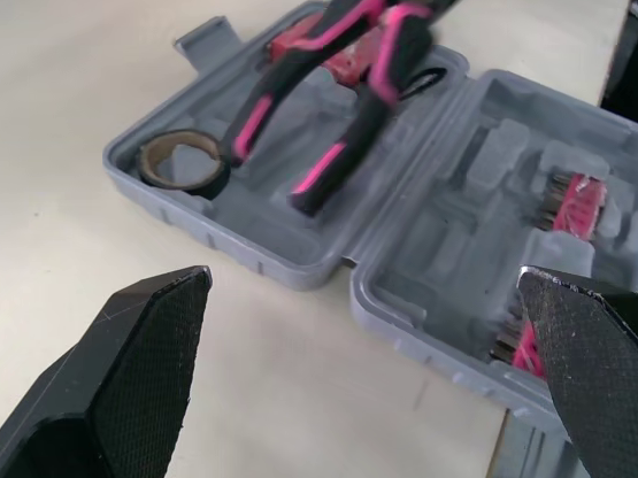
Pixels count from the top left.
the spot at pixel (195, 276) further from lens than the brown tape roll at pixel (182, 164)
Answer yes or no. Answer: No.
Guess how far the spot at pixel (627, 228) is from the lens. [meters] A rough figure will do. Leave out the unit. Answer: 0.22
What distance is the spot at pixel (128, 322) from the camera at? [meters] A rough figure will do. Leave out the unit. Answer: 0.07
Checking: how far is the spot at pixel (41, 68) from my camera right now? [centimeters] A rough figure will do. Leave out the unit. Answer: 26
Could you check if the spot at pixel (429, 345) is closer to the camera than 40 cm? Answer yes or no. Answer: Yes.
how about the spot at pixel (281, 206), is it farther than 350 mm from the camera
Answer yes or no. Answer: No.
